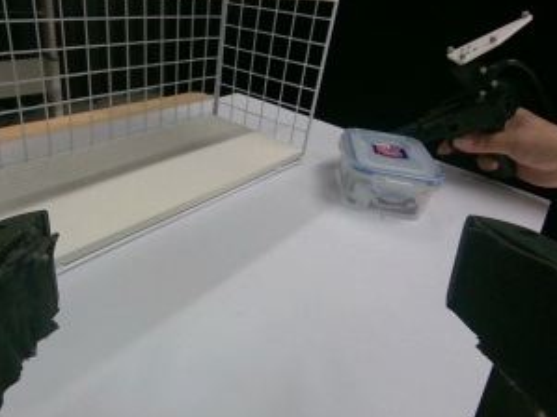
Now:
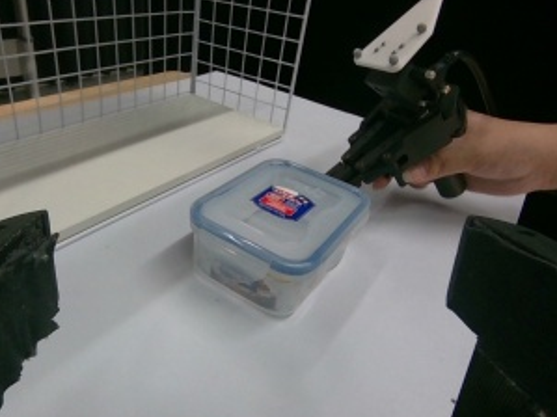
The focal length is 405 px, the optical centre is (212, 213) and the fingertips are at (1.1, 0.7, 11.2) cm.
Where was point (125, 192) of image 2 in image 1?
[152, 208]
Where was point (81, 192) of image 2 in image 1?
[109, 207]
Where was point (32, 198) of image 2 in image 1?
[63, 211]
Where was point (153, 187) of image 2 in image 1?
[178, 203]
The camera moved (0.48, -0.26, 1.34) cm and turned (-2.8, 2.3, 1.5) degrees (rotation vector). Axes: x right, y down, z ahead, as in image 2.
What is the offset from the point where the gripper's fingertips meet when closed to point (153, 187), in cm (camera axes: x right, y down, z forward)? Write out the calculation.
Same point in image 1: (178, 203)
Lens distortion: small
Without the rotation = (178, 203) rotated by (2.8, -2.3, -1.5) degrees = (161, 184)
Shift in x = 161 - 153 = 8 px, too small to triangulate
Depth by eye ≈ 35.2 cm
Right of the camera = (x - centre x) · depth / focal length = (153 - 212) · 35.2 / 405 = -5.1 cm
Down from the camera = (y - centre y) · depth / focal length = (187 - 213) · 35.2 / 405 = -2.3 cm
Offset = (right, down, depth) - fingertips = (-5.1, -2.3, 35.2) - (1.1, 0.7, 11.2) = (-6.2, -3.0, 24.0) cm
Between the fingers? no
